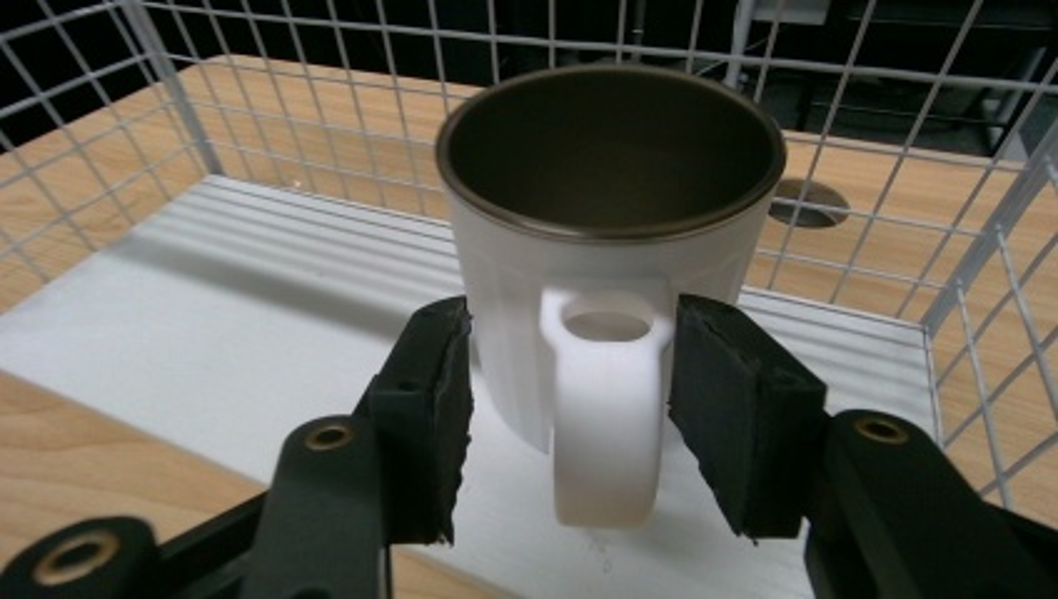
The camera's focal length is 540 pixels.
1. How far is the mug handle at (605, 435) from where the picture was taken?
9.7 cm
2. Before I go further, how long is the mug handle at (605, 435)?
4.7 cm
